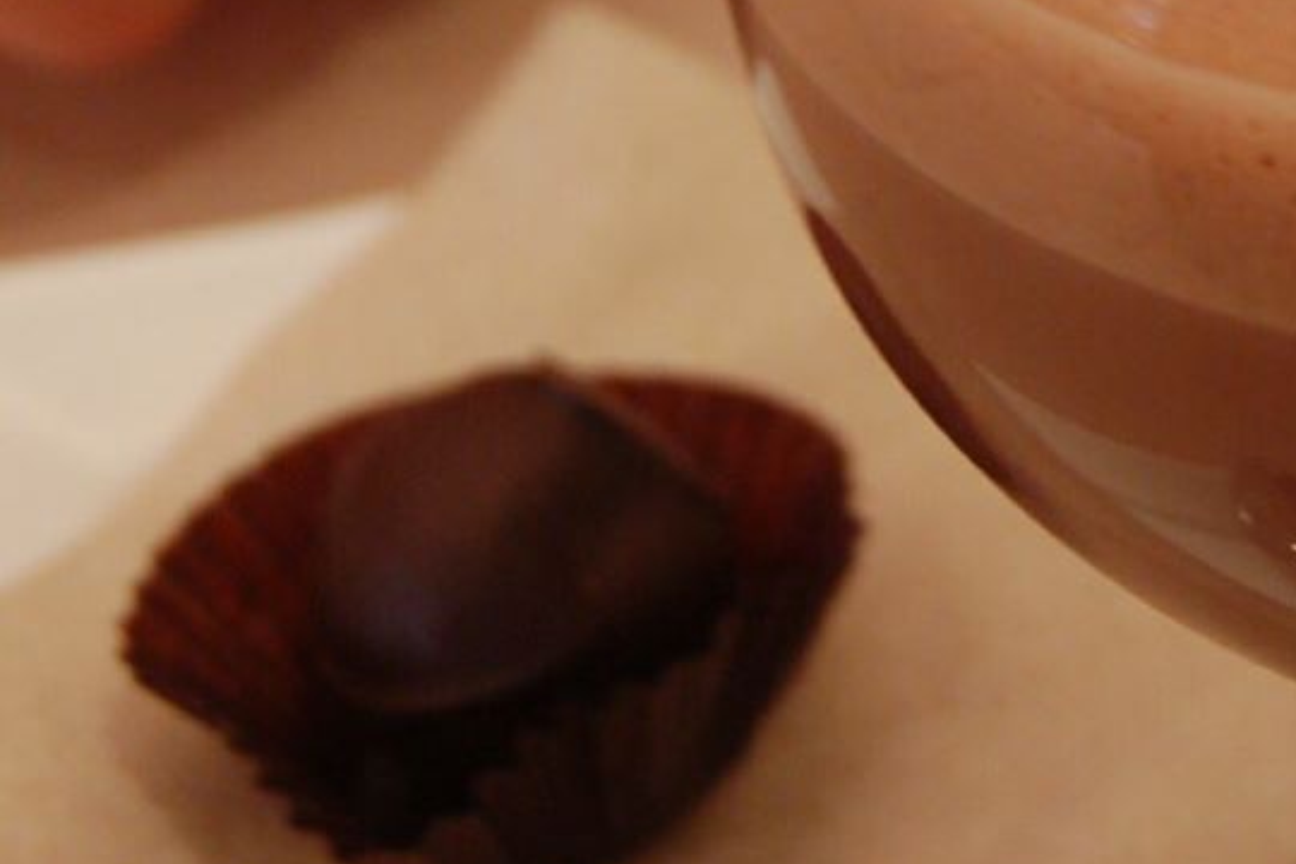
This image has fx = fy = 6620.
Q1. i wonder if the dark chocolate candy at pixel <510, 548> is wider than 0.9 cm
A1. yes

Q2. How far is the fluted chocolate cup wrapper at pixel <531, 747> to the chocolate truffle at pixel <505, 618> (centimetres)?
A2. 0.6 cm

